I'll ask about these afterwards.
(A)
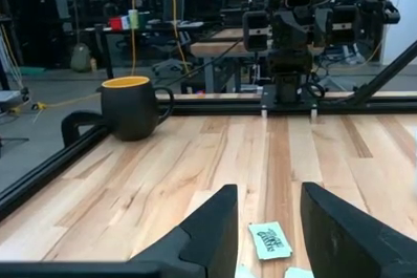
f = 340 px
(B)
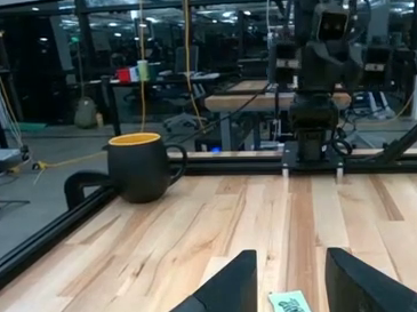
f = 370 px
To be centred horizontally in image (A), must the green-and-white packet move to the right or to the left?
Left.
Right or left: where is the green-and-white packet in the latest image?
Right.
